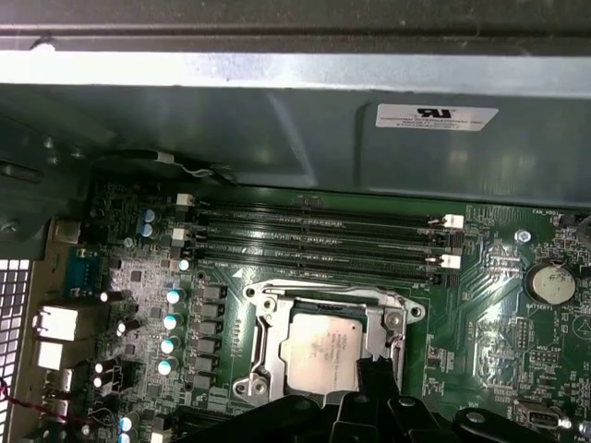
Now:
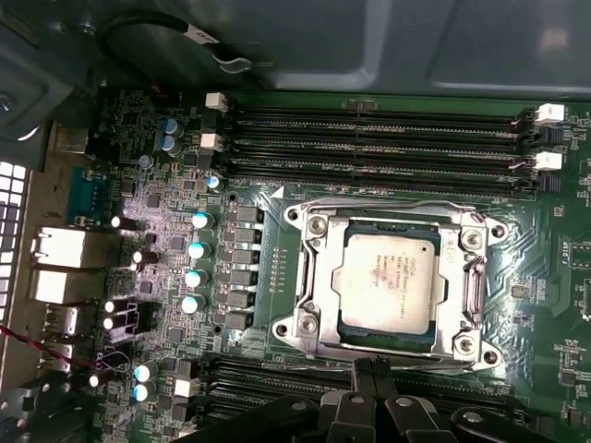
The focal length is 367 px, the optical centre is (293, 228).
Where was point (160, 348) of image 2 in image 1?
[141, 401]
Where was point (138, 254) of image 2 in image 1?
[122, 325]
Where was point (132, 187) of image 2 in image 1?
[118, 263]
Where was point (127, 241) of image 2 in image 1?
[114, 310]
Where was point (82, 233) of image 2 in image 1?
[75, 313]
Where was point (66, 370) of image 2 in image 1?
[63, 422]
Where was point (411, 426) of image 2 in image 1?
on the gripper
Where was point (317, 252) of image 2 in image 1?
[268, 325]
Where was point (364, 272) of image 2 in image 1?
[305, 345]
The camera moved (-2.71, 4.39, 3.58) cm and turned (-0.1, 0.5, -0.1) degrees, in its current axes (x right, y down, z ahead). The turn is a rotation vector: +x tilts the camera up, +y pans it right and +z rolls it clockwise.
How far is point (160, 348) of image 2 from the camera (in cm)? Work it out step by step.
Same point in image 1: (141, 401)
Lens distortion: small
Without the rotation = (141, 401) rotated by (0.1, -0.5, 0.1) degrees = (137, 401)
Disparity in y = 401 - 348 = 53 px
Pixels from centre = 401 - 228 = 173 px
Depth = (focal length · move down - pixels from centre · move ahead) / disparity = (367 · 4.39 - 173 · 3.58) / 53 = (1611.13 - 619.34) / 53 = 991.79 / 53 = 18.7 cm
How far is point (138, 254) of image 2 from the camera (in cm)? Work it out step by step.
Same point in image 1: (122, 325)
Lens distortion: small
Without the rotation = (122, 325) rotated by (0.1, -0.5, 0.1) degrees = (118, 324)
Disparity in y = 324 - 254 = 70 px
Pixels from centre = 324 - 228 = 96 px
Depth = (focal length · move down - pixels from centre · move ahead) / disparity = (367 · 4.39 - 96 · 3.58) / 70 = (1611.13 - 343.68) / 70 = 1267.45 / 70 = 18.1 cm
